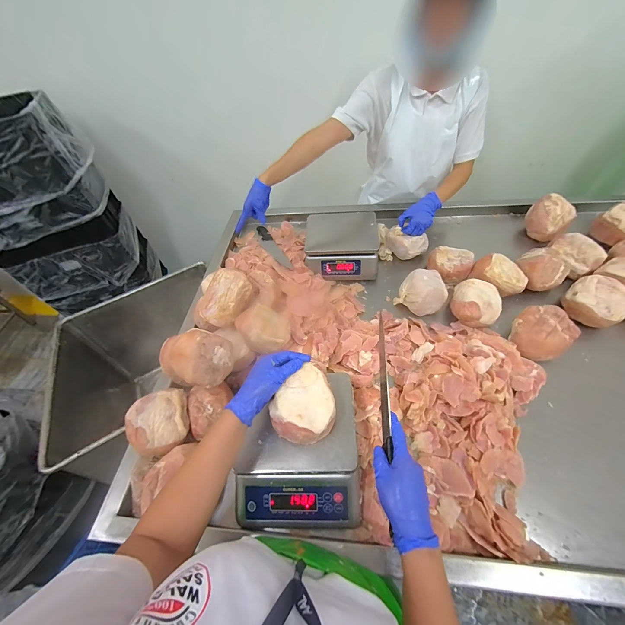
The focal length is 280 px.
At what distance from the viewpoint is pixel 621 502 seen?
1.691ft

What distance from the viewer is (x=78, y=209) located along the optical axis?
119.3 centimetres

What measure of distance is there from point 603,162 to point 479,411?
1533 mm

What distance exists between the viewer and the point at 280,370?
49.8cm

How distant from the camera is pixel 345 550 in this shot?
0.470 m

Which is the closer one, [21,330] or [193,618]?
[193,618]

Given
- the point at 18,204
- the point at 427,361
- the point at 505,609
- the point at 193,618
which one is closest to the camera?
the point at 193,618

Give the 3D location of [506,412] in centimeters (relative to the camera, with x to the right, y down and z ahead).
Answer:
(40.5, 21.0, 58.7)

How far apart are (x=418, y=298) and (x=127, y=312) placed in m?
1.239

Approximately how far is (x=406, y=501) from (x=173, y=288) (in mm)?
1276

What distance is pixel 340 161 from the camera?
1379mm

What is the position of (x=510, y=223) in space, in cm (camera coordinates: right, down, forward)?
(71.6, -32.3, 101.8)

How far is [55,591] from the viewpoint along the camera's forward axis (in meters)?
0.254

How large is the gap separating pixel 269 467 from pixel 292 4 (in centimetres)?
232.0

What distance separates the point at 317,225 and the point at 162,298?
0.863 meters

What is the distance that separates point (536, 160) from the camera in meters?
1.359

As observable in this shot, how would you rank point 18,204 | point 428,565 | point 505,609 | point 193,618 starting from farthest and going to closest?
point 18,204 > point 505,609 > point 428,565 > point 193,618

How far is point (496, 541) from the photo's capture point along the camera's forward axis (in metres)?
0.472

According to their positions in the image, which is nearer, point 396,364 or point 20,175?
point 396,364

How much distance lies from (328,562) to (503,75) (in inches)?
72.14

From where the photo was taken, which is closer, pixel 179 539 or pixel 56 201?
pixel 179 539

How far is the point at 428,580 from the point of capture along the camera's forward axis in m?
0.334

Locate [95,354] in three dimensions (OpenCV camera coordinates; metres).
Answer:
(-0.988, 0.190, 1.281)
